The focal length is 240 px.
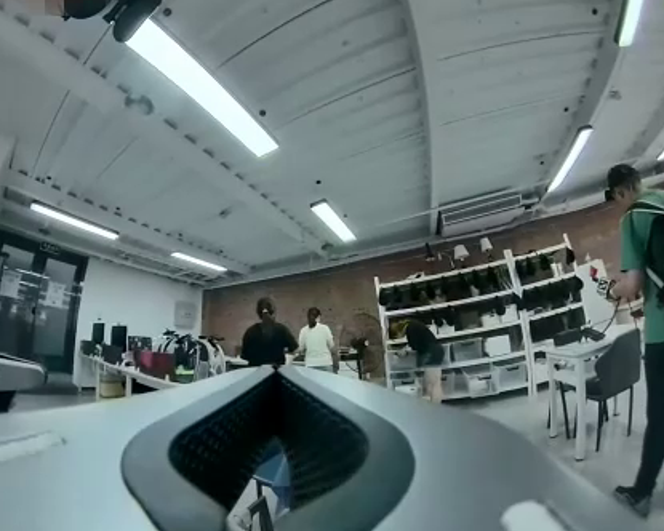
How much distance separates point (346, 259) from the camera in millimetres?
4685

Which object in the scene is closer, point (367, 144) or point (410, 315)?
point (367, 144)

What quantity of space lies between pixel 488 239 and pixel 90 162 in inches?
220.34

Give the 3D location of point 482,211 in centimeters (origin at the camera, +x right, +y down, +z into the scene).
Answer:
(224.3, -74.4, 337.0)

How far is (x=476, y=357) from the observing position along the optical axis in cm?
316.7

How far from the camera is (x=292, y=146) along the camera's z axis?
83.66 inches

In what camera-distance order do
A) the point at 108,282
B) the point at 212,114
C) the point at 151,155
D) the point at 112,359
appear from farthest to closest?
the point at 108,282 > the point at 112,359 > the point at 151,155 > the point at 212,114

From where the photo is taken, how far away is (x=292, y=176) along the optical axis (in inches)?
101.93

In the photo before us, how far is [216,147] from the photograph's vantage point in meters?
1.93

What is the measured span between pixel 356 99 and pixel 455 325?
3096 millimetres

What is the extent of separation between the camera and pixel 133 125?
4.149 ft

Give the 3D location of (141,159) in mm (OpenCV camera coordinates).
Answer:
(-1881, -1077, 1808)

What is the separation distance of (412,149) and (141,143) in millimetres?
2716

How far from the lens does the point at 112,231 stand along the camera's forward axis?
7.467ft

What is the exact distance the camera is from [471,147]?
7.954ft

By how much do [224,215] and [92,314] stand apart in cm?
351.1

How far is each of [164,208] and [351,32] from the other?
298.6 cm

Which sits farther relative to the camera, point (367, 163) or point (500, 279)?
point (500, 279)

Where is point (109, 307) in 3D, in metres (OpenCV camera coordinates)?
(-4.388, 0.964, 3.561)

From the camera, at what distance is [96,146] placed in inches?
57.59

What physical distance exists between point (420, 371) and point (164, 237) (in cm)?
449.3

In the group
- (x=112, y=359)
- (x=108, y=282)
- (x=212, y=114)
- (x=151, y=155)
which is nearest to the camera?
(x=212, y=114)

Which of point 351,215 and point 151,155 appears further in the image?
point 351,215
